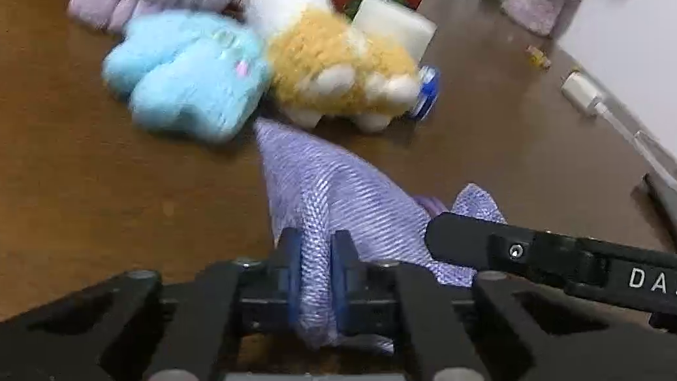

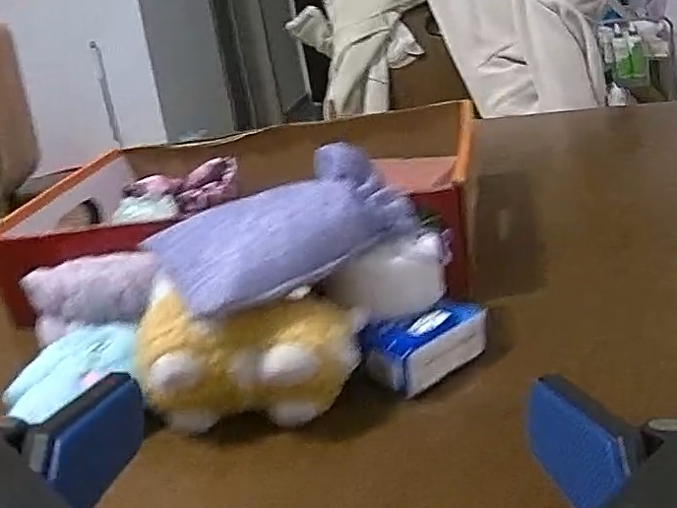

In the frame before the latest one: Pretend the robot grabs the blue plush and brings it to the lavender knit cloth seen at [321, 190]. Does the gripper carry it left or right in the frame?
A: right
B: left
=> A
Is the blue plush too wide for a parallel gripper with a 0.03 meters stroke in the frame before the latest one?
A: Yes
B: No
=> A
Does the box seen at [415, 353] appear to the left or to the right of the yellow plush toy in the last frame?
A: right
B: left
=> A
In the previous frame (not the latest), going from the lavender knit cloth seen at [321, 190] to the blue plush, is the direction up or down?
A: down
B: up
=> B
